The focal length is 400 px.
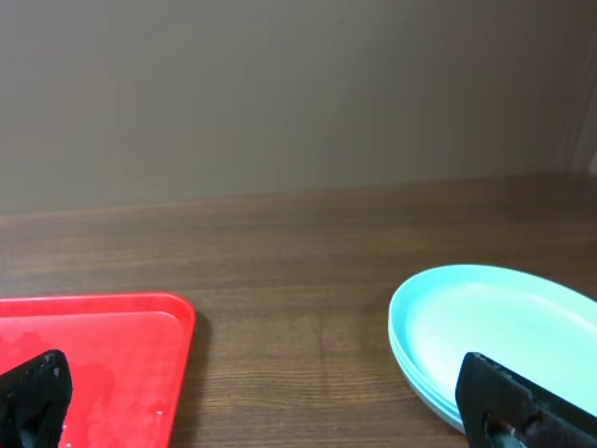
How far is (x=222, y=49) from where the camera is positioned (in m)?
0.521

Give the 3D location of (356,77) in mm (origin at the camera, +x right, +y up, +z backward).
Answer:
(78, 201, -562)

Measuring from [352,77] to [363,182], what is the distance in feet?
0.518

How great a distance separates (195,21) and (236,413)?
0.457 meters

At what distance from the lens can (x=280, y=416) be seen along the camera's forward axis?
0.946 feet

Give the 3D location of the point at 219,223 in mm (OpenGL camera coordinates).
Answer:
(-109, 1, -546)

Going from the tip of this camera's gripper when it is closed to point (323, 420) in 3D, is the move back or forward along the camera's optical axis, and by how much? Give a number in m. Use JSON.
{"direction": "forward", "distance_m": 0.191}

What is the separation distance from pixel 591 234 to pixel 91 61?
65.3 cm

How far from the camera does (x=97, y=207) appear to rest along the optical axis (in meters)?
0.600

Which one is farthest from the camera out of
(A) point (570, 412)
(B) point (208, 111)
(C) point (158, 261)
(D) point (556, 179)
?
(D) point (556, 179)

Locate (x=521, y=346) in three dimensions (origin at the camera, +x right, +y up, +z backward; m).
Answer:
(0.178, -0.098, -0.338)

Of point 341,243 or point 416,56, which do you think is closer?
point 341,243

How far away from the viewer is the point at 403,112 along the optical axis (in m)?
0.594

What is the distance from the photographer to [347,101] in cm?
57.6

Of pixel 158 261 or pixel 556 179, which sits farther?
pixel 556 179

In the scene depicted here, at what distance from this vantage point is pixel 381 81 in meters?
0.570

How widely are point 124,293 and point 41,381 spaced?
36.5 centimetres

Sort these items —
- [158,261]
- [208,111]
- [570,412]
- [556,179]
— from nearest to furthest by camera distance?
[570,412] < [158,261] < [208,111] < [556,179]

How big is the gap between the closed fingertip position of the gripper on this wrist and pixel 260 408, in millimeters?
224

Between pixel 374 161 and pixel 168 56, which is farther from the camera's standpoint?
pixel 374 161

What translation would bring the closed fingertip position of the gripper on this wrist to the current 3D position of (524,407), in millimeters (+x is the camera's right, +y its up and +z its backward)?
(49, 2, 19)

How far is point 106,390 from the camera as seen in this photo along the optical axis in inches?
11.99

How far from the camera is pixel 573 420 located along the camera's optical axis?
0.067 metres

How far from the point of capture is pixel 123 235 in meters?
0.521

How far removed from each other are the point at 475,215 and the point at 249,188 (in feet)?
1.040

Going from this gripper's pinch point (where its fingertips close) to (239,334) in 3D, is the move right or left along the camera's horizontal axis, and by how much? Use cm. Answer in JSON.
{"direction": "left", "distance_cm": 4.5}

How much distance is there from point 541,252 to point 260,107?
1.272 feet
